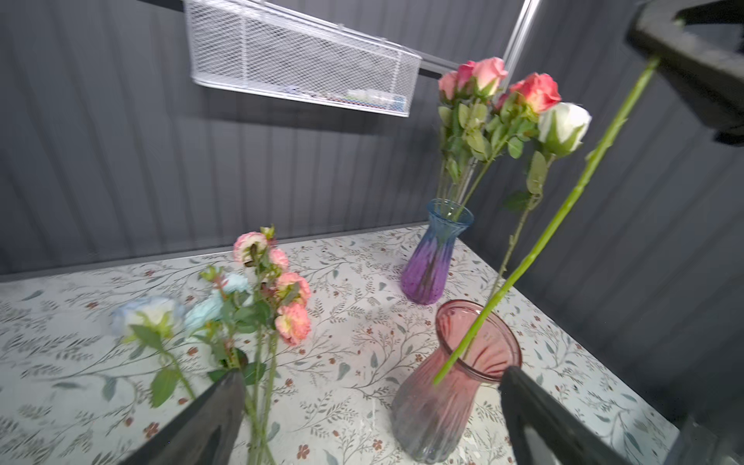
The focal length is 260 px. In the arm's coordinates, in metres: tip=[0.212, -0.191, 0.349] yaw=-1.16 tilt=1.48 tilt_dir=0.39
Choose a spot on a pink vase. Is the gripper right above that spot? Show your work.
Pink vase: at (430, 410)
Spot straight below the gripper: below the picture
Offset right in the picture ≈ 0.123 m
Offset up in the picture ≈ 0.113 m
Picture right, in the arm's axes = (cos(yaw), sin(yaw)) = (cos(-1.16), sin(-1.16)) = (0.399, -0.917)
Picture up, in the arm's axes = (-sin(yaw), cos(yaw)) = (0.917, 0.399)
Move = offset right * picture right + offset up * picture up = 0.123 * (0.399, -0.917) + 0.113 * (0.917, 0.399) = (0.153, -0.068) m
Goal = tip + move = (0.212, -0.191) + (0.153, -0.068) = (0.365, -0.259) m
Length of the move = sqrt(0.153^2 + (-0.068)^2) = 0.167 m
Lined up (within 0.02 m)? 0.167 >= 0.02, so no
